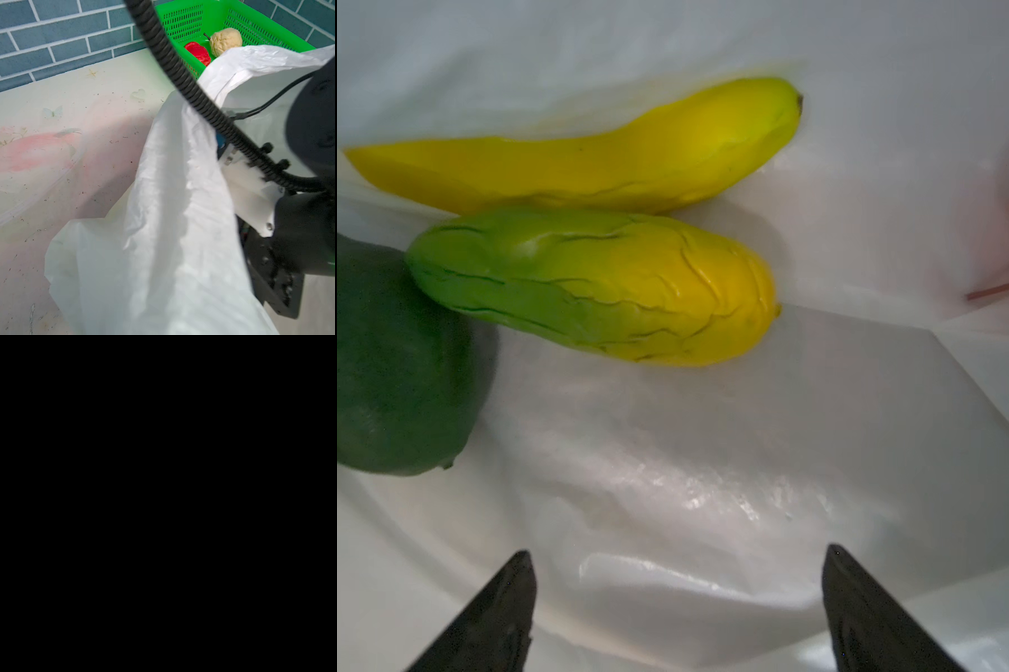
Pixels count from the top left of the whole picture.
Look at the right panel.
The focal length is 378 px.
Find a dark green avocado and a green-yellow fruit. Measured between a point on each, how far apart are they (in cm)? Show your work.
Dark green avocado: pixel (360, 354), depth ≈ 11.9 cm
Green-yellow fruit: pixel (592, 283), depth ≈ 11.5 cm
Offset across the image ≈ 7.7 cm
Depth offset = 11.9 - 11.5 = 0.4 cm
Total distance = sqrt(offset across the image^2 + depth offset^2) = sqrt(7.7^2 + 0.4^2) = 7.7 cm
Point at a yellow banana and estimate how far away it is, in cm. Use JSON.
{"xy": [592, 169], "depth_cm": 12.9}
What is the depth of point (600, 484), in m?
0.16
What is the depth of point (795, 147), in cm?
15.3
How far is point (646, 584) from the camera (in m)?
0.16
